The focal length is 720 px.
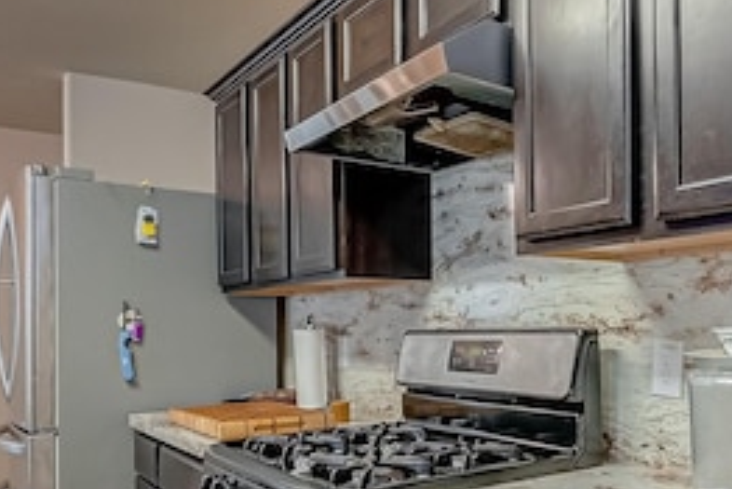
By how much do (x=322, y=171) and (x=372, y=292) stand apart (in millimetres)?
512

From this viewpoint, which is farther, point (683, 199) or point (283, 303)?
point (283, 303)

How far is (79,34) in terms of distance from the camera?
3.58 metres

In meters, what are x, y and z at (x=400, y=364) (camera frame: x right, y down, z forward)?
(0.13, 0.38, 2.23)

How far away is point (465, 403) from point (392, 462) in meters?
0.44

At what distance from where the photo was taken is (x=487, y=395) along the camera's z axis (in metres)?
1.87

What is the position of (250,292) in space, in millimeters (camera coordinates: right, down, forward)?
(-441, 217, 3141)

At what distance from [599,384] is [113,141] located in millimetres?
3157

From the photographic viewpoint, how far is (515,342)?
1819mm

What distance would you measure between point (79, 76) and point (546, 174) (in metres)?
3.25

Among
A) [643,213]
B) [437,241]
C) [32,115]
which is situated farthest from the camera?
[32,115]

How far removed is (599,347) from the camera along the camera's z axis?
5.50ft

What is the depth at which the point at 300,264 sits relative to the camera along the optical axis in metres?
2.56

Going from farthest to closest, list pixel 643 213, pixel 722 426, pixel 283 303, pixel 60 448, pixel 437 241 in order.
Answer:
1. pixel 283 303
2. pixel 60 448
3. pixel 437 241
4. pixel 643 213
5. pixel 722 426

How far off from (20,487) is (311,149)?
1906mm

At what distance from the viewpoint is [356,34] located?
7.28 ft

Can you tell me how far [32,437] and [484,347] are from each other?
1.91m

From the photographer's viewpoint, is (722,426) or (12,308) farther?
(12,308)

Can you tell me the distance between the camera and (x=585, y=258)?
1.68 m

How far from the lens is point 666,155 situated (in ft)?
3.94

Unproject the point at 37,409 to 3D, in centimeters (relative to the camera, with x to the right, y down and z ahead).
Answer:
(-119, 64, 295)

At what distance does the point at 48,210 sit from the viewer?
9.83ft

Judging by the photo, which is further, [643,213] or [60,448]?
[60,448]
